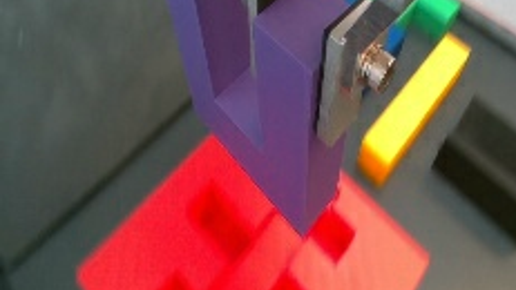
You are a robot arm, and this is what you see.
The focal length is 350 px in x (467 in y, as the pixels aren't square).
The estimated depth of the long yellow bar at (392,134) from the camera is 0.41 m.
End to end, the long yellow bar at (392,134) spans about 0.21 m.
